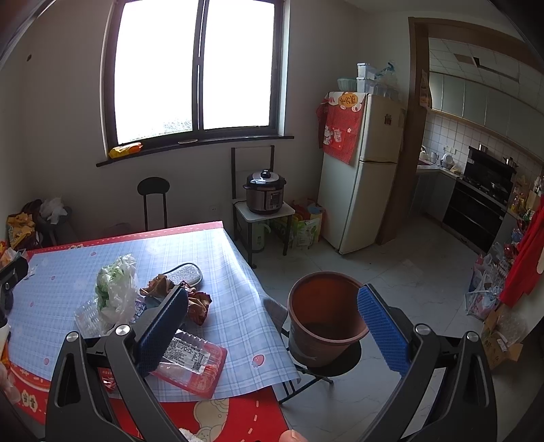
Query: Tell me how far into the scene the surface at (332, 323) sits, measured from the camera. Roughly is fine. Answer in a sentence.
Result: Along the camera's viewing axis, the surface at (332, 323) is 65 cm out.
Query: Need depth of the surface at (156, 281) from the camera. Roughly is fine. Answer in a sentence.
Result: The distance from the camera to the surface at (156, 281) is 43 cm.
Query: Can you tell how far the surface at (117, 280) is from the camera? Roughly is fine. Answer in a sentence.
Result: Seen from the camera, the surface at (117, 280) lies at a depth of 33 cm.
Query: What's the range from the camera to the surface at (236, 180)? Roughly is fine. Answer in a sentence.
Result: Relative to the camera, the surface at (236, 180) sits at a depth of 166 cm.
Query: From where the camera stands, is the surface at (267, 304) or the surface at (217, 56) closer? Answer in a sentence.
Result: Looking at the surface at (267, 304) and the surface at (217, 56), what sits nearer the lens is the surface at (267, 304).
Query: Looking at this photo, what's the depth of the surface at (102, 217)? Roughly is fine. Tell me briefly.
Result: The surface at (102, 217) sits 124 cm from the camera.
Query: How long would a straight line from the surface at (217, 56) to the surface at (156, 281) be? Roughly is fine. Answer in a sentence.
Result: In the real scene, the surface at (217, 56) and the surface at (156, 281) are separated by 163 cm, point to point.
